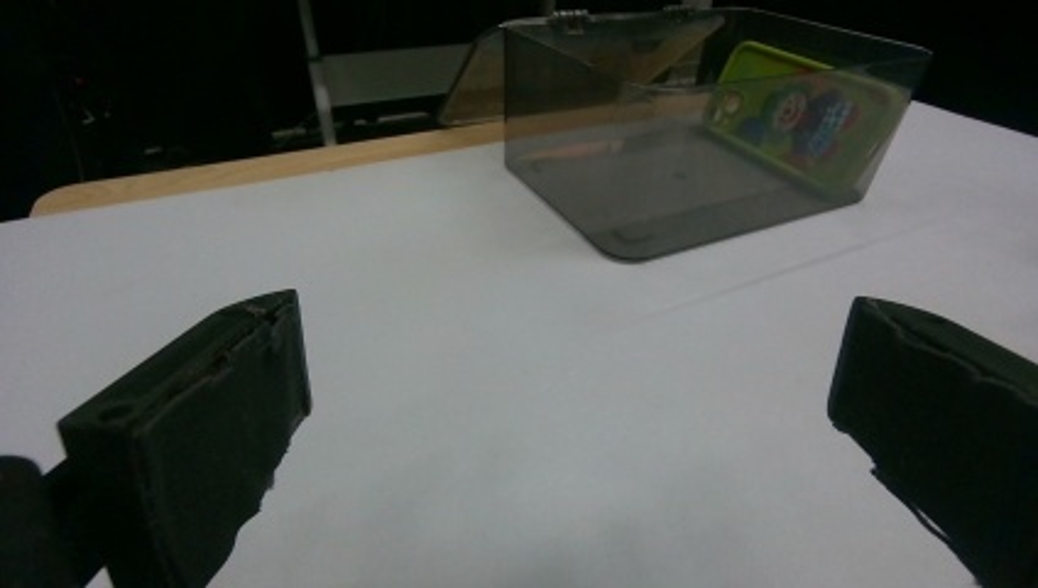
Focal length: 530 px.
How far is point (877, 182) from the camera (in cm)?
40.3
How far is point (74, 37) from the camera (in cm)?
133.2
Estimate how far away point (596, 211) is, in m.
0.307
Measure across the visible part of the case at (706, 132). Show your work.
True span: about 25.6 cm
Edge pixels: (506, 141), (897, 124)
Span in pixels = sqrt((897 - 506)^2 + (141 - 124)^2) = 391 px
